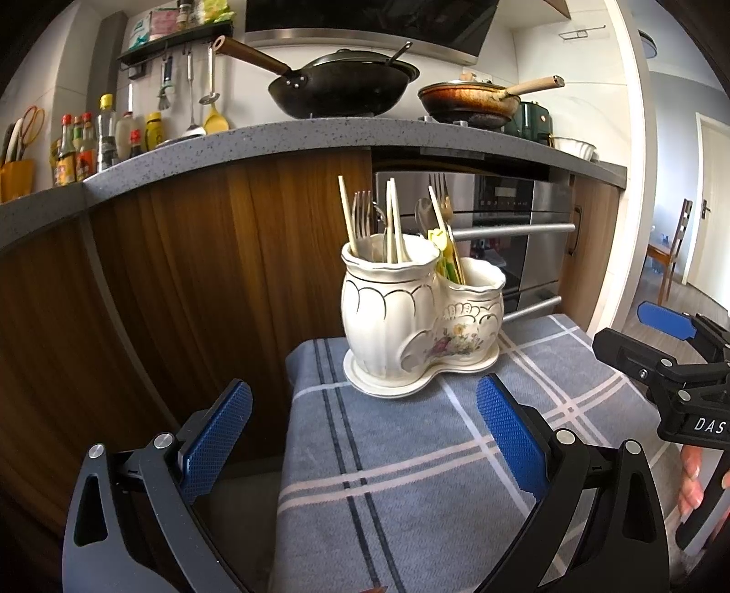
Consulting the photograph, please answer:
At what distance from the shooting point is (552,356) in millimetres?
311

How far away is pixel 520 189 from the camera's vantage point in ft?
1.65

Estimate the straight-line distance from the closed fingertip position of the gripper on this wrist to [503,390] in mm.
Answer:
64

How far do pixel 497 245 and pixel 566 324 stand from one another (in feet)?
0.78

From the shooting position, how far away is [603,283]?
0.84 metres

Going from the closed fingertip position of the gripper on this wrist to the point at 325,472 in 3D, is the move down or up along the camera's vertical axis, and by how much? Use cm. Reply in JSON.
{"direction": "down", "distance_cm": 11.0}

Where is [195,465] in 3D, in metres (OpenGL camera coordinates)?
(-0.050, -0.048, -0.061)

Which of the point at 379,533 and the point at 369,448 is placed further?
the point at 369,448

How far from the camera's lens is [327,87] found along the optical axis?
44.8 cm

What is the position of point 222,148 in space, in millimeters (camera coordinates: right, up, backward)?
(-179, 191, -281)

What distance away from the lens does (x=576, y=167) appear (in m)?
0.50

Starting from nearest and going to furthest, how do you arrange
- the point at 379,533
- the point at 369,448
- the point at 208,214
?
the point at 379,533
the point at 369,448
the point at 208,214

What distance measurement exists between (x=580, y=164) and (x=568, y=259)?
28.6 cm

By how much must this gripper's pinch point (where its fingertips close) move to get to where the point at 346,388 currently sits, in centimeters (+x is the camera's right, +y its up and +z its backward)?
(-2.0, -5.9, -16.4)

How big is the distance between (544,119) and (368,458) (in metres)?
1.30

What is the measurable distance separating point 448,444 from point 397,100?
70.9 centimetres

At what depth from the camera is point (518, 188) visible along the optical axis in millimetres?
499

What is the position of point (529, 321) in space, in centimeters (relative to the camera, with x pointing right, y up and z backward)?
(25.5, -3.0, -38.5)

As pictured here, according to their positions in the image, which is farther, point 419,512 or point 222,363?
point 222,363

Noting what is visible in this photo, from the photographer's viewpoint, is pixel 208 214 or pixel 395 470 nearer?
pixel 395 470

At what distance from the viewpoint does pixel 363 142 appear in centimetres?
34.0

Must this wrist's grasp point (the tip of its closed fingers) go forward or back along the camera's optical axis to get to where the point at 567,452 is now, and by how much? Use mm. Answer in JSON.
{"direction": "back", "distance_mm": 74}

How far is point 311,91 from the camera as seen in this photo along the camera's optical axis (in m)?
0.45

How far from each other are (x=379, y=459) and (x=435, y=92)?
82.6cm

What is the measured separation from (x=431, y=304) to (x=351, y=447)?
0.14 m

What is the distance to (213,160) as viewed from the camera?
0.931 ft

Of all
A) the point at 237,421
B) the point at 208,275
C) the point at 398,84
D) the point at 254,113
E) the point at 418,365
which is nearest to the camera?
the point at 237,421
